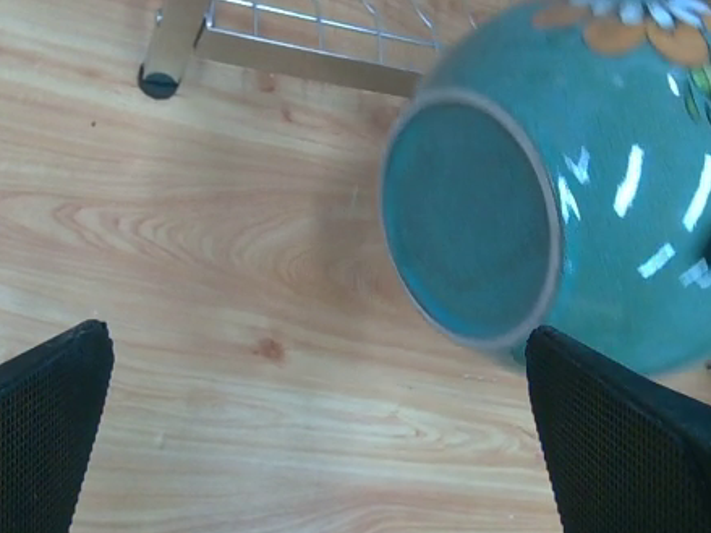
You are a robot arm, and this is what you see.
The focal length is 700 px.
distance from camera to the point at (470,268) (inches) = 9.5
farther target (the point at (76,216), the point at (583,85)) = point at (76,216)
the point at (475,256) camera depth (inches) = 9.4
the point at (394,381) distance from viewpoint (inches) = 16.2
